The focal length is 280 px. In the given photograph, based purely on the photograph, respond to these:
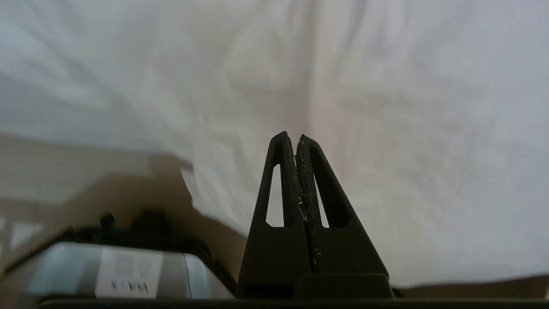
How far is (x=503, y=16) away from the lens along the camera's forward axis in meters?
0.150

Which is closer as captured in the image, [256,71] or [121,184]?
[256,71]

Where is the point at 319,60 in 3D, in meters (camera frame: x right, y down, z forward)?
(0.024, -0.052, 0.153)

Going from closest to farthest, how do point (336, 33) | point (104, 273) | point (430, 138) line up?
point (336, 33), point (430, 138), point (104, 273)

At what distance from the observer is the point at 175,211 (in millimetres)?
726

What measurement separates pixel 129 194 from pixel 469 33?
2.456 feet

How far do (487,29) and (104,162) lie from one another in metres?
0.738

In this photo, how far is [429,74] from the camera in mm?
159

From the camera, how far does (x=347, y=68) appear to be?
0.509ft

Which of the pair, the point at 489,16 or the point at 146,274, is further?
the point at 146,274

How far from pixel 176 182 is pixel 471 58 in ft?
2.228

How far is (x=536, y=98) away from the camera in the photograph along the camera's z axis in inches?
6.58

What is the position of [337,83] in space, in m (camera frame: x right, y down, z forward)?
(0.036, -0.042, 0.161)

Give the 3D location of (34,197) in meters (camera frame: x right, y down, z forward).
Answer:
(-0.564, 0.101, 0.644)

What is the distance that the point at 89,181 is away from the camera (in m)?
0.660

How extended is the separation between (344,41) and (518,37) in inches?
4.01

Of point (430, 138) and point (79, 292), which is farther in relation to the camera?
point (79, 292)

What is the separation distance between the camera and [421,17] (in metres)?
0.148

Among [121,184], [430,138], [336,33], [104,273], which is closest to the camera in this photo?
[336,33]

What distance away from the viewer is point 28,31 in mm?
153

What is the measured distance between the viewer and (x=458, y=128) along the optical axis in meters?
0.178

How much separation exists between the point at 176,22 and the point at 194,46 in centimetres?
1.5
